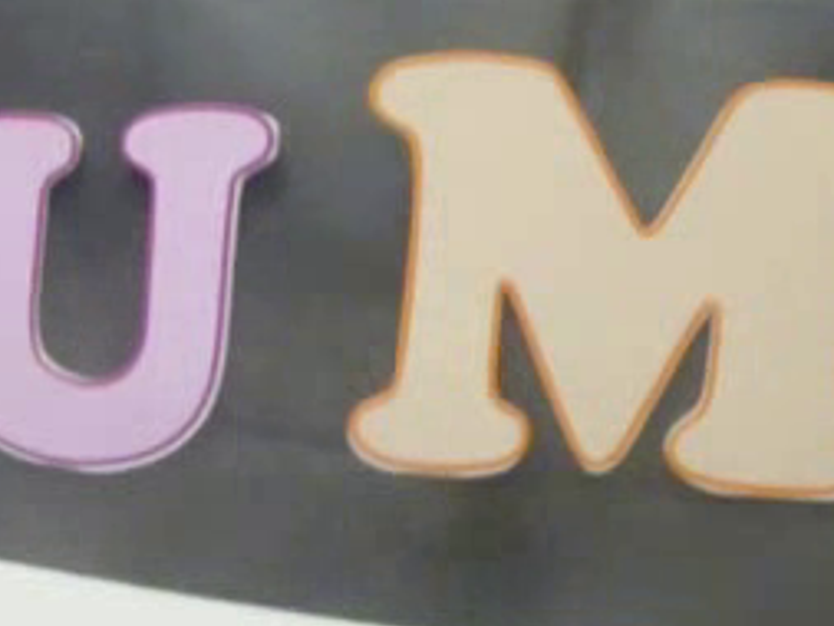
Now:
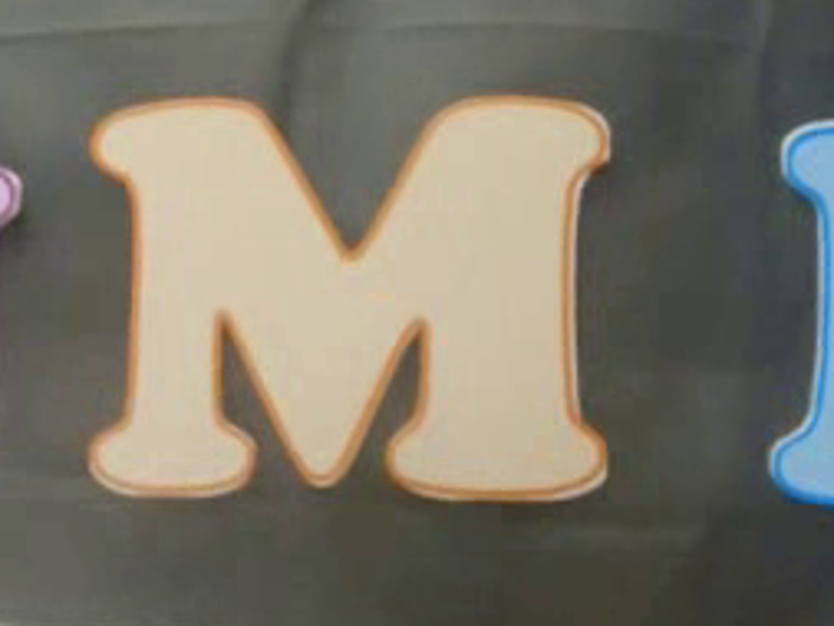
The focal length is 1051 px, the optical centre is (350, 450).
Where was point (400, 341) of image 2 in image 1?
[690, 324]
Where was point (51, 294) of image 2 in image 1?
[303, 250]
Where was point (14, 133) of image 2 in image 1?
[272, 75]
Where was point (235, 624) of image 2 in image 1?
[494, 613]
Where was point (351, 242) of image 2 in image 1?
[645, 216]
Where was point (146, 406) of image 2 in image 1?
[415, 376]
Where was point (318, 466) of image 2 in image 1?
[595, 450]
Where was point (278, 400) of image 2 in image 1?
[558, 378]
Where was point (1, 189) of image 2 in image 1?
[257, 133]
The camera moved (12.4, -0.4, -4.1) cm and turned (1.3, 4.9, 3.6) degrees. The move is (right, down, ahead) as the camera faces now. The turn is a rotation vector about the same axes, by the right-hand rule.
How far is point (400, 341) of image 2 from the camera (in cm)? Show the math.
Match in image 1: (690, 324)
Lens distortion: too large to triangulate
Depth by eye ~ 71.8 cm
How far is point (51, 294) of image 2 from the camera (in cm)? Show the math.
Match in image 1: (303, 250)
Lens distortion: too large to triangulate
Depth by eye ~ 75.0 cm
